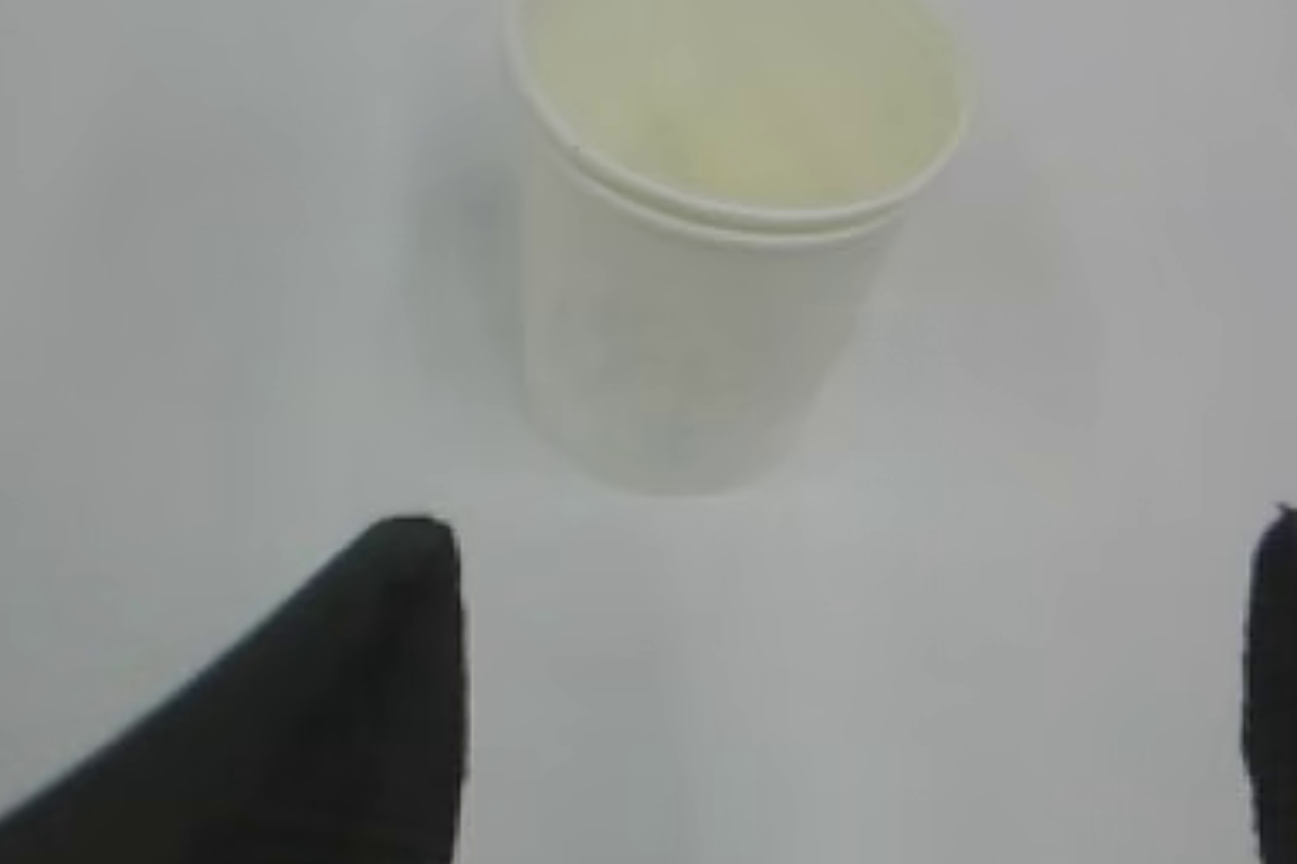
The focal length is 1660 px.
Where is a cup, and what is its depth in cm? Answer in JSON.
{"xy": [736, 72], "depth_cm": 29.6}
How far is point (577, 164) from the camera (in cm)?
23.0
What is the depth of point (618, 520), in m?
0.288
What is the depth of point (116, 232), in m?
0.308
